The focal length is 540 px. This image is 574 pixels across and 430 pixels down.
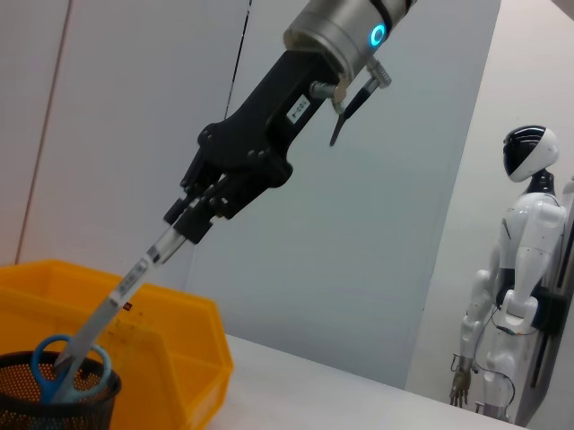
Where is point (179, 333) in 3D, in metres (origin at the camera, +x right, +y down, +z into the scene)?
(-0.102, 0.118, 0.554)

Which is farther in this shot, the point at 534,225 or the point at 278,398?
the point at 534,225

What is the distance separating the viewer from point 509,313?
182.0 cm

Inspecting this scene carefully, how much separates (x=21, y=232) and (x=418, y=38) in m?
0.670

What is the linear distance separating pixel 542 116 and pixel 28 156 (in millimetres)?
2646

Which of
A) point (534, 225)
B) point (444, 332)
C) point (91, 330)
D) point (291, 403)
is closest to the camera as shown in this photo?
point (91, 330)

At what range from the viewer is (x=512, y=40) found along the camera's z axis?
106.54 inches

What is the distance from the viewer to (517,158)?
2002mm

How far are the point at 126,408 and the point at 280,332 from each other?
0.523 m

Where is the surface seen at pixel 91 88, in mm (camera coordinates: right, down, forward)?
(-196, -134, 571)

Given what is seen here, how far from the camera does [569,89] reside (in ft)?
8.660

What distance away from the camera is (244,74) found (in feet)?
2.964

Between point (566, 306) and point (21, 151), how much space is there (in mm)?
1875

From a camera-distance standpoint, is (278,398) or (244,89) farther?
(244,89)

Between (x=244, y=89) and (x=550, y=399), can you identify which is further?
(x=550, y=399)

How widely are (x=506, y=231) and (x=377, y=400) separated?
4.847 feet

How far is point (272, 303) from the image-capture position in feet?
3.065

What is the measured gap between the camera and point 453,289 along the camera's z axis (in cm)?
261.8

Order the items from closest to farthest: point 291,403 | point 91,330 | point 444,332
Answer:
point 91,330, point 291,403, point 444,332

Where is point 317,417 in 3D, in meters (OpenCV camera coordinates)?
(0.042, 0.230, 0.633)

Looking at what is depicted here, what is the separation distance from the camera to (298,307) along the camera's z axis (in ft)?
3.056

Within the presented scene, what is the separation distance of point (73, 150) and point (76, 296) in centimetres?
15.2

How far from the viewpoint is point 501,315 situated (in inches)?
72.67
